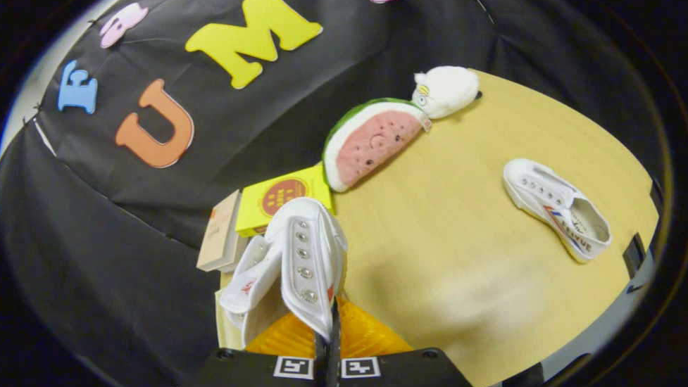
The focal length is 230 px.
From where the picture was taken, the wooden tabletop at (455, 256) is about 0.331 metres away.
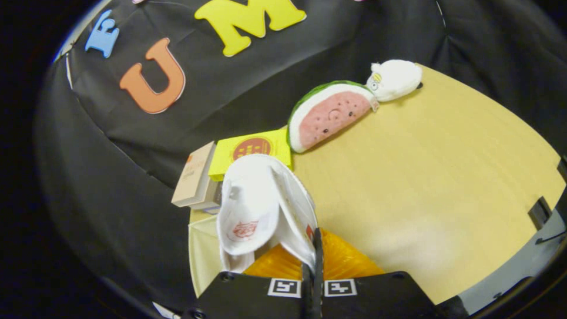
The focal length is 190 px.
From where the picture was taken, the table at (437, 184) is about 0.295 metres away.
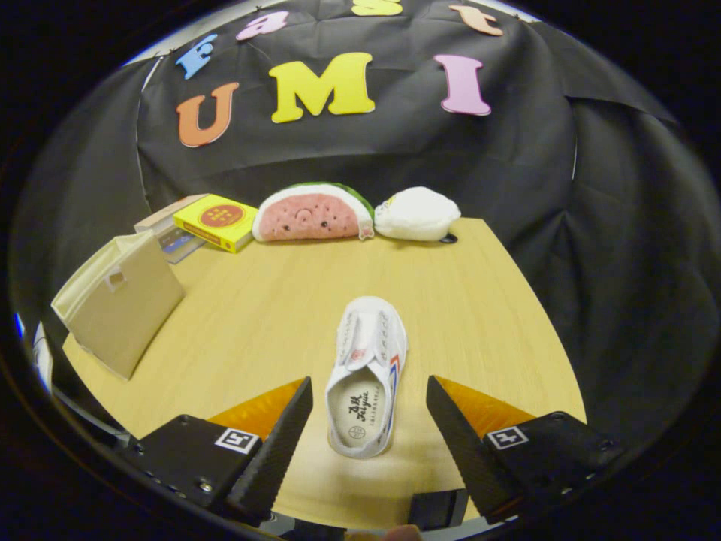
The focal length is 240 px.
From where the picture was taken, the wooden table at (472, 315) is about 0.335 metres away.
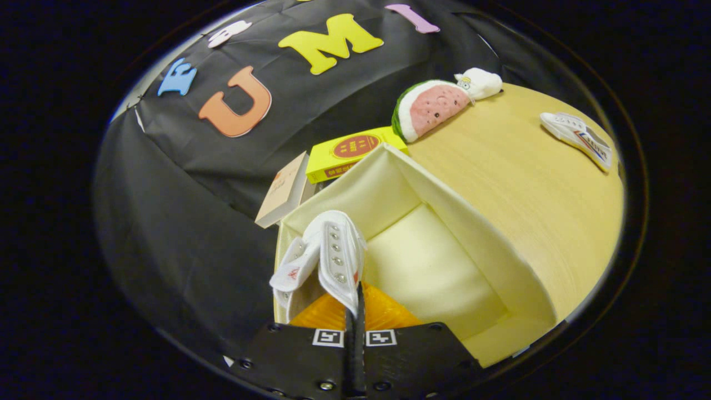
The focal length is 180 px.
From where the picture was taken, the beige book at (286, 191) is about 0.436 metres away.
